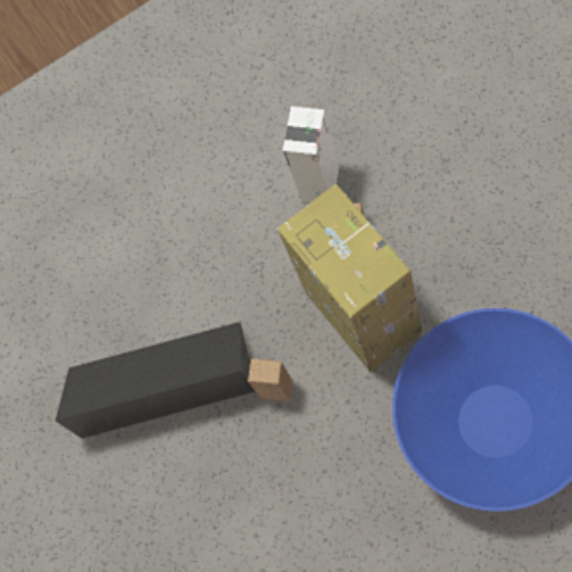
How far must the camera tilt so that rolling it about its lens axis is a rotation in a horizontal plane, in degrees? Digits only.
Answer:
20
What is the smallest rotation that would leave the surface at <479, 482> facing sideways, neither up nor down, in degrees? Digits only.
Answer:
44
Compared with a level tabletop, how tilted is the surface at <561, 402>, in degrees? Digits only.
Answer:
45
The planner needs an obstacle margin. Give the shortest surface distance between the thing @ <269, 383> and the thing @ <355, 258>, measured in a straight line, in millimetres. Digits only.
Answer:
53
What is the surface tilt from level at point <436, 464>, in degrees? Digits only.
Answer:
48
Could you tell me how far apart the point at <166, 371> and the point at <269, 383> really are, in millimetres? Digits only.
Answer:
89
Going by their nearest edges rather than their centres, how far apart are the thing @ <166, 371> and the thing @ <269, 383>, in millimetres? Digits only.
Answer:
5
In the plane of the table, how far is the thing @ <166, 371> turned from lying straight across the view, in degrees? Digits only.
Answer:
13
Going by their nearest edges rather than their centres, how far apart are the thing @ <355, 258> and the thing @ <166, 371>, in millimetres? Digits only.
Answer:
59
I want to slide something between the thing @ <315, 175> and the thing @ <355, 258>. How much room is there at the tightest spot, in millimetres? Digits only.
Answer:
50
